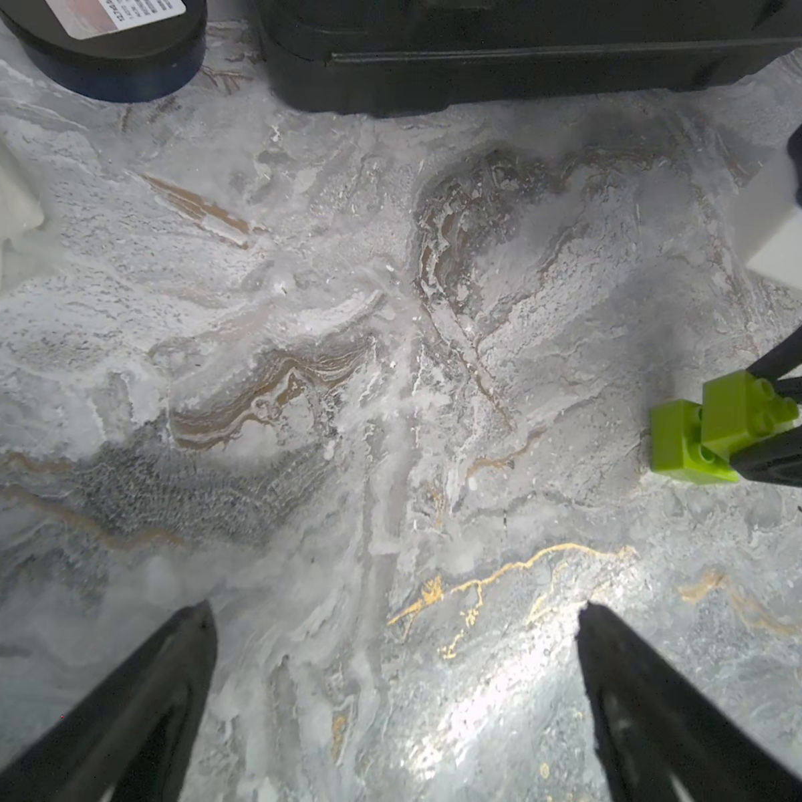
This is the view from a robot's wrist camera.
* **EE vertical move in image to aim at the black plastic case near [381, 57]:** Up
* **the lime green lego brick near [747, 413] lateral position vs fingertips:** Right 15.1 centimeters
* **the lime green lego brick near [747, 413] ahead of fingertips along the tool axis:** 10.4 centimeters
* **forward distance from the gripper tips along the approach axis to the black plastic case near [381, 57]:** 16.4 centimeters
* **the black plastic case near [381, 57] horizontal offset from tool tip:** Left 0.6 centimeters
